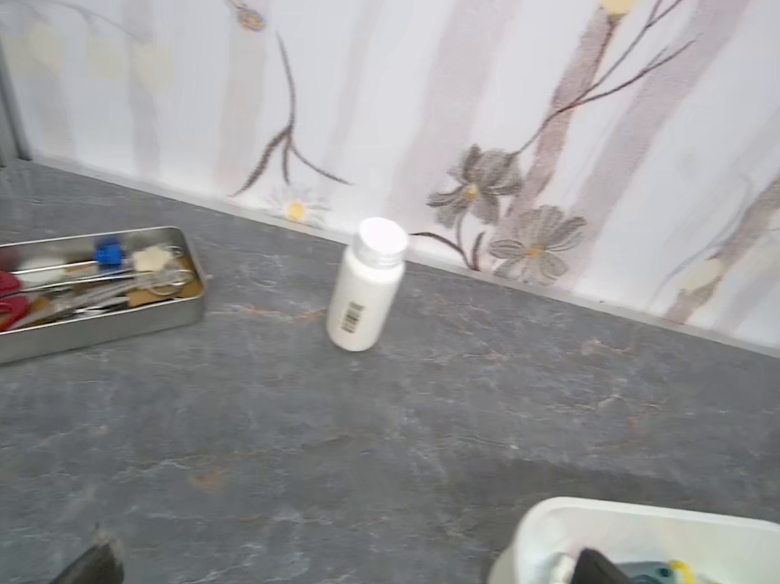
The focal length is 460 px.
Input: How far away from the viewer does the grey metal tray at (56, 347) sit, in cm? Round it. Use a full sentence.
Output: The grey metal tray at (56, 347) sits 34 cm from the camera.
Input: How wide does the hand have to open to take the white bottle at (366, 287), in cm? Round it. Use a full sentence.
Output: The physical width of the white bottle at (366, 287) comes out to 5 cm.
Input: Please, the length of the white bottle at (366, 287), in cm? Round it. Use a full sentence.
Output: At full length, the white bottle at (366, 287) measures close to 11 cm.
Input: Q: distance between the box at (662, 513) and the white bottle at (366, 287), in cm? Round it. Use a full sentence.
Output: Between the box at (662, 513) and the white bottle at (366, 287), the distance is 24 cm.
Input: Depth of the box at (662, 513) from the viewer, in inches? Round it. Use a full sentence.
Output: The estimated depth of the box at (662, 513) from the camera is 12 in.
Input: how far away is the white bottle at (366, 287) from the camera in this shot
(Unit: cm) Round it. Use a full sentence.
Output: In camera coordinates, the white bottle at (366, 287) has a depth of 35 cm.
